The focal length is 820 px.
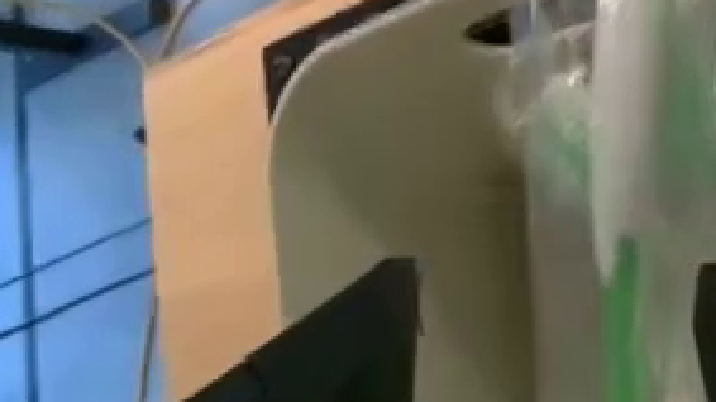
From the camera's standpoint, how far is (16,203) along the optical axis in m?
2.51

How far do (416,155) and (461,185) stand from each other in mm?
19

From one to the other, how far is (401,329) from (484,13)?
0.225 feet

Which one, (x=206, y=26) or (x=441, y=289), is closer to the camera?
(x=441, y=289)

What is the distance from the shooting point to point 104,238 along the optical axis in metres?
2.13

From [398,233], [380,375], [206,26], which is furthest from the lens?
[206,26]

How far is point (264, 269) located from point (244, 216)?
0.02 metres

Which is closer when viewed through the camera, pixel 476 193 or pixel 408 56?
pixel 408 56

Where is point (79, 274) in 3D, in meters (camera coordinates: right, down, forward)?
(-0.694, 0.184, 2.218)

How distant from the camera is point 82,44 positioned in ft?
7.32

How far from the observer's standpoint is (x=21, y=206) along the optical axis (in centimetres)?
248.1

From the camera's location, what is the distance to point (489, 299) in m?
0.20

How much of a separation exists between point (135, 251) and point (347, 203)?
192.0 centimetres

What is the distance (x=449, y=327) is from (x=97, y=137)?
2.10m

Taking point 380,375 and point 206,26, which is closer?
point 380,375

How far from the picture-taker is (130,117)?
205.4cm

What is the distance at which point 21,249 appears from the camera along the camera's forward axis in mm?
2473

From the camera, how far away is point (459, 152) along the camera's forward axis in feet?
0.60

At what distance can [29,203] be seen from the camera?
8.045 feet

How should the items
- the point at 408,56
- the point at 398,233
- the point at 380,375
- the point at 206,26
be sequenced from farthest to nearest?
the point at 206,26 > the point at 398,233 > the point at 408,56 > the point at 380,375

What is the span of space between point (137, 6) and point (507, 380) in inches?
79.63

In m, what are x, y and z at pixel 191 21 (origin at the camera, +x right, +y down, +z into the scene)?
(-0.365, -0.404, 1.900)

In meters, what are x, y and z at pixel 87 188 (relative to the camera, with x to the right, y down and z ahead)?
(-0.674, -0.035, 2.205)
